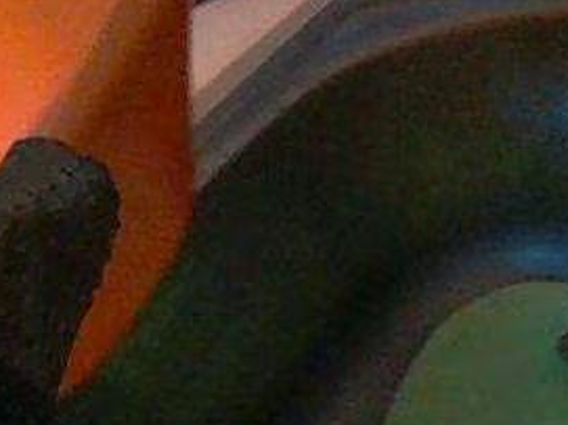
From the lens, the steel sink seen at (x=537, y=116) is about 43.2 centimeters away.
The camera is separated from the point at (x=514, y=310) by 46.7 centimeters.
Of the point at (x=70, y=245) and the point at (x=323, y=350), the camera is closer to the point at (x=70, y=245).
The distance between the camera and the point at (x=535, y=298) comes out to 46.9 centimeters.
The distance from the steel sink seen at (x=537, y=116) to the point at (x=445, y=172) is 6.2 centimeters.
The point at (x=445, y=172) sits 46.5 centimeters from the camera.
